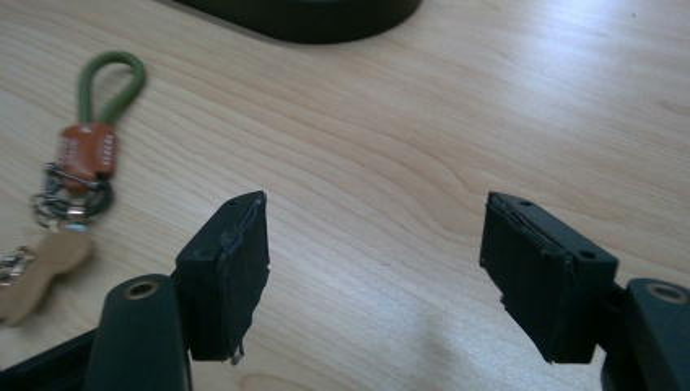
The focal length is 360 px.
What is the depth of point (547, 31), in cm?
23.6
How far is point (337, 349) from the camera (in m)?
0.135
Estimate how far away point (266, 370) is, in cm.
13.2
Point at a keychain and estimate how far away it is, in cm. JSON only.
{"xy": [75, 199], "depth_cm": 16.6}
